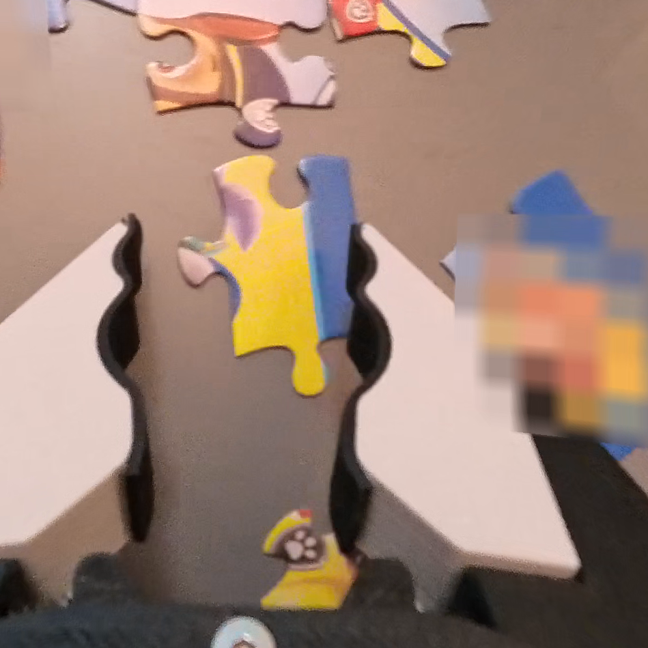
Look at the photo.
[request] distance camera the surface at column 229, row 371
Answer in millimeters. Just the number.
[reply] 164
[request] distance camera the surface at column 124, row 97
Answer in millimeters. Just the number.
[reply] 156
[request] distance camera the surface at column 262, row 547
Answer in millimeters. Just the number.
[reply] 166
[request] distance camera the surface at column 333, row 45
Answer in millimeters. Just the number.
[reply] 178
